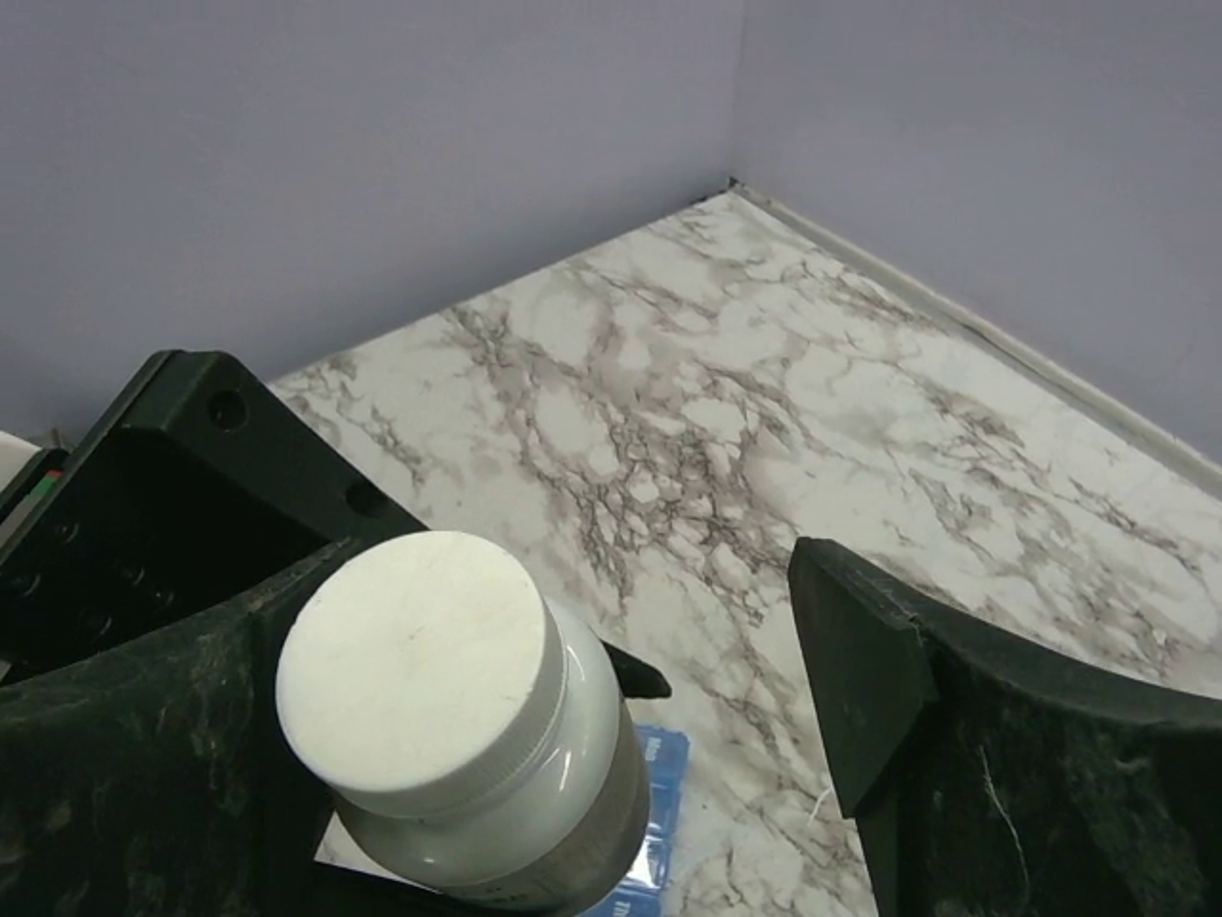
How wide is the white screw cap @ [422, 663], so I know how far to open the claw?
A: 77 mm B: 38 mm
B
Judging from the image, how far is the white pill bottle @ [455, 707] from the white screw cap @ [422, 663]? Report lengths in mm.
8 mm
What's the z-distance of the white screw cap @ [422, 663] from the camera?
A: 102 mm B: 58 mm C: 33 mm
A
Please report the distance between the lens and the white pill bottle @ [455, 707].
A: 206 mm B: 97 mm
B
